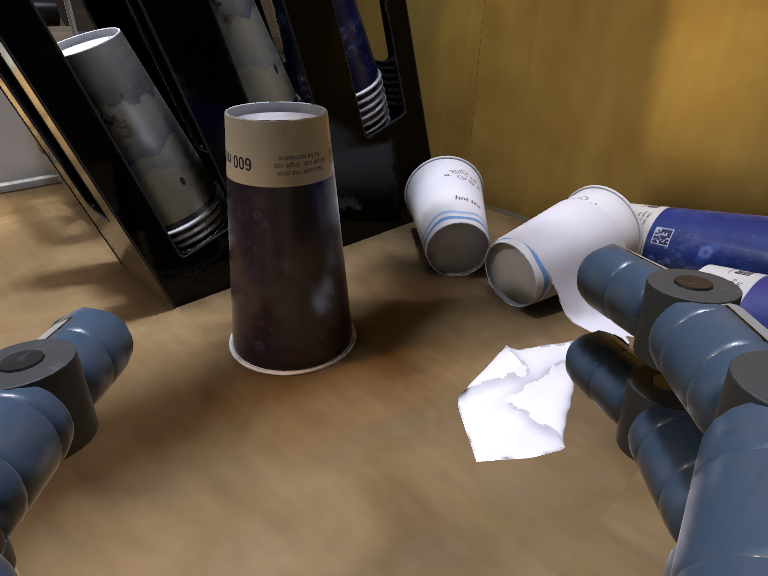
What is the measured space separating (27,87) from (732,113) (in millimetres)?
502

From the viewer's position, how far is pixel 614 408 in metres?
0.116

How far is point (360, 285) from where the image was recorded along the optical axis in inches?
17.72

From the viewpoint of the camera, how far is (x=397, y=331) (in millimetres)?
389

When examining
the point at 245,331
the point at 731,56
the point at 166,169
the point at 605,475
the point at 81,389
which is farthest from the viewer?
the point at 731,56

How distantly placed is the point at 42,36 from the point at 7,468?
30.0 centimetres

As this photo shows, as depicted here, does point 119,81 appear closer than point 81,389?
No

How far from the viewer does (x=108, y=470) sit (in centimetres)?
27.1

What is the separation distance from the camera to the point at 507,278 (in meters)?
0.425

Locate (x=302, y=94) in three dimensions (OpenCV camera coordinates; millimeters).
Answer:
(-75, -179, 486)

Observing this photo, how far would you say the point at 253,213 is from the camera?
0.300 m

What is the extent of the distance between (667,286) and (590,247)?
32.7cm

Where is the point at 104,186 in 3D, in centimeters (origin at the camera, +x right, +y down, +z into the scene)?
(-18.2, -6.6, 34.2)

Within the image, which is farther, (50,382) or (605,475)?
(605,475)

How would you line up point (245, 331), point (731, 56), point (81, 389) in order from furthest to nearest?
point (731, 56)
point (245, 331)
point (81, 389)

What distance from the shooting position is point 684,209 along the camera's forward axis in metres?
0.438

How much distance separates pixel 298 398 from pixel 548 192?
0.373m

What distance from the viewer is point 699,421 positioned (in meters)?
0.081

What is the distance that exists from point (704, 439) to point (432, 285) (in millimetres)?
384

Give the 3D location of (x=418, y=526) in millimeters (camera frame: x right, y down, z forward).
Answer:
(16, 111, 245)

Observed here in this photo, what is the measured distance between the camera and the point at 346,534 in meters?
0.241

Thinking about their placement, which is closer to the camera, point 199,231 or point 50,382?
point 50,382

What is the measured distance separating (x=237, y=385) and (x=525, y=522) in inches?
7.33
